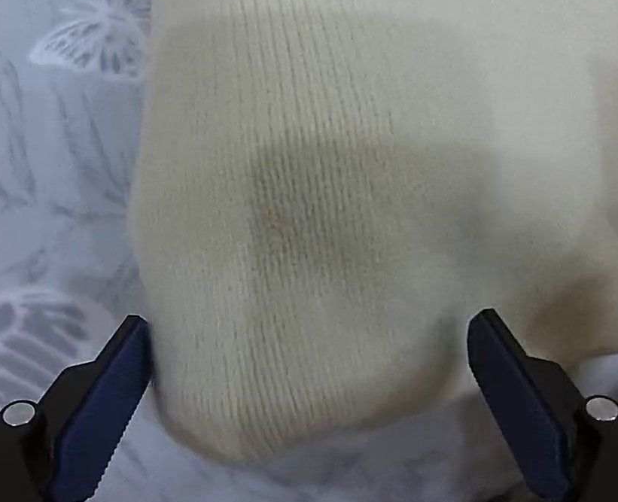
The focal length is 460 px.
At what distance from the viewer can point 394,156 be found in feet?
0.38

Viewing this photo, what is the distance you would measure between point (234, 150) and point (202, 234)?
0.071 feet

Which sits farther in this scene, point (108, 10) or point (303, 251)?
point (108, 10)

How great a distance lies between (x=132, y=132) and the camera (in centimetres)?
16.6

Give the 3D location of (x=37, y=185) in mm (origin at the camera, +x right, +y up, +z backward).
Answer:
(-103, 22, -153)

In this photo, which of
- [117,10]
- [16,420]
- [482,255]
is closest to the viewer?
[16,420]

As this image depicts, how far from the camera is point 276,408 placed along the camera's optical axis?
0.353 ft

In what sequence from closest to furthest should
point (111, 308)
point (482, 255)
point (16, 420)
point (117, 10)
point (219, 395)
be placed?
point (16, 420)
point (219, 395)
point (482, 255)
point (111, 308)
point (117, 10)

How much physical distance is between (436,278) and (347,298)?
0.087ft

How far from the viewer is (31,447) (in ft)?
0.22

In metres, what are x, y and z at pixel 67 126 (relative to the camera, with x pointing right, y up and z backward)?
(-0.095, 0.047, -0.160)

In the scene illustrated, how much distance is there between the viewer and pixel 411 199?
0.12 meters

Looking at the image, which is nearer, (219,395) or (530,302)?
(219,395)

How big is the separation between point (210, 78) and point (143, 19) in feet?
0.32

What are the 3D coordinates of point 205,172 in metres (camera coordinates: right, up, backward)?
(-0.025, 0.019, -0.109)

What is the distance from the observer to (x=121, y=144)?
0.538 ft

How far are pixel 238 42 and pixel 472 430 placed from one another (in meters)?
0.17

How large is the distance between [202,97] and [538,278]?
11.5 centimetres

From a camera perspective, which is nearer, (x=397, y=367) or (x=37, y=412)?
(x=37, y=412)

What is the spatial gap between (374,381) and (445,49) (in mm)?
97

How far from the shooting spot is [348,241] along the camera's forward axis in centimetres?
11.2

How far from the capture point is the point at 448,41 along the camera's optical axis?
0.13m

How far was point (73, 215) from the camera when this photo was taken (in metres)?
0.15
